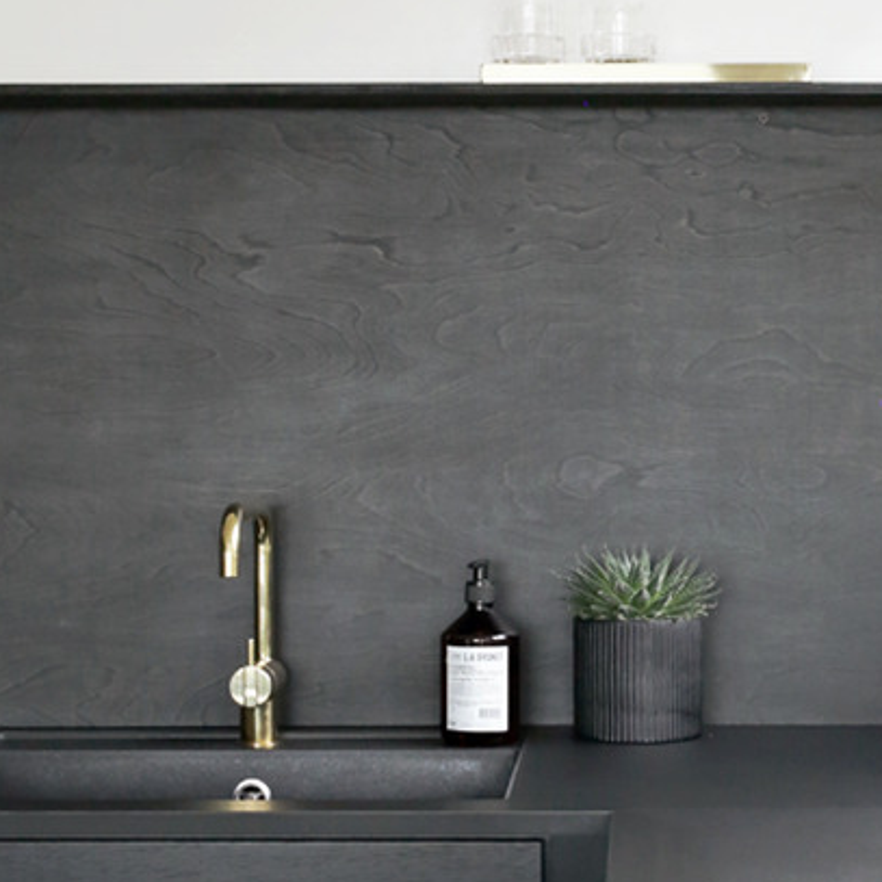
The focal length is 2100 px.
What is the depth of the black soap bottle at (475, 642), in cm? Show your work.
Edge pixels: (481, 561), (479, 745)
Real size ≈ 21.0 cm
Apparent size = √((481 − 479)² + (745 − 561)²) = 184 px
Distance from the camera = focal length × real size ÷ apparent size = 2100 × 21.0 ÷ 184 = 239.7 cm
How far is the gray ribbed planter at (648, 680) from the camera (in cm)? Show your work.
Edge pixels: (573, 680), (704, 680)
Real size ≈ 14.8 cm
Apparent size = 704 − 573 = 131 px
Distance from the camera = focal length × real size ÷ apparent size = 2100 × 14.8 ÷ 131 = 237.3 cm
